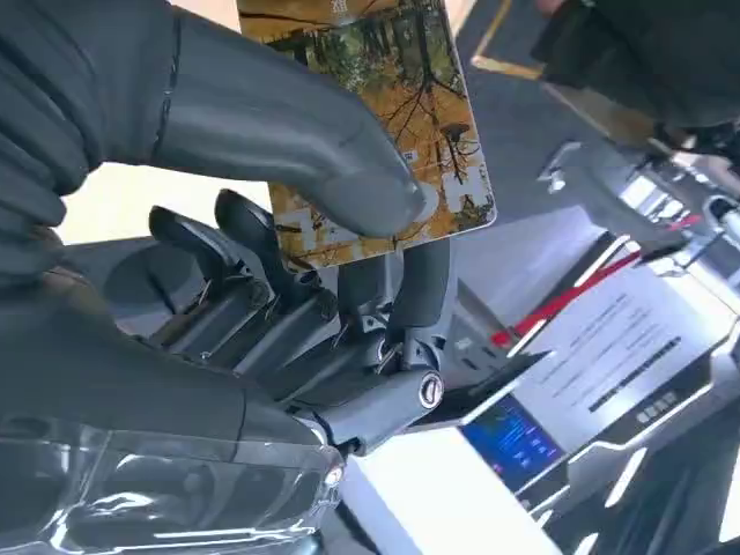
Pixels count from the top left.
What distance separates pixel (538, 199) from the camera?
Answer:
3.88 metres
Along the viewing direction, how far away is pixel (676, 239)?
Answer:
3.03 metres
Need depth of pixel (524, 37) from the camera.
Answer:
2.16 metres
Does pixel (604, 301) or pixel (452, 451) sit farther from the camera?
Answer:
Pixel (604, 301)
